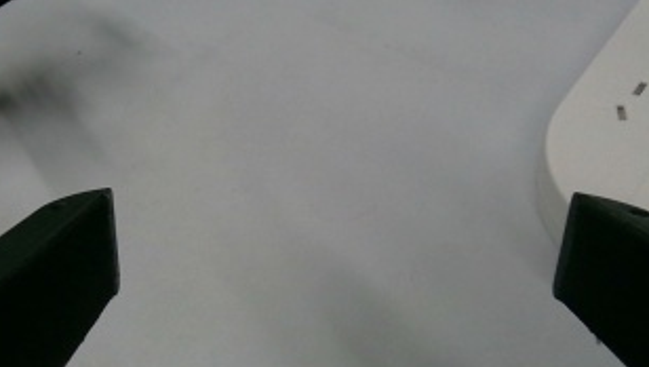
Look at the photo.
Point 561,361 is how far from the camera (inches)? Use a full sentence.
The range from the camera to point 561,361 is 6.5 in.
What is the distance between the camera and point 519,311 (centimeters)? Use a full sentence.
The camera is separated from point 519,311 by 17.7 cm.
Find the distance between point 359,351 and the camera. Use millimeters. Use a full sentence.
Measured from the camera, point 359,351 is 183 mm away.
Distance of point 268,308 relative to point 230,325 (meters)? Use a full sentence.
The distance separating point 230,325 and point 268,308 is roughly 0.019 m.
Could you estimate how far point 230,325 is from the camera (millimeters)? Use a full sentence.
Measured from the camera, point 230,325 is 202 mm away.
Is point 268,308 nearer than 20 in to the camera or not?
yep
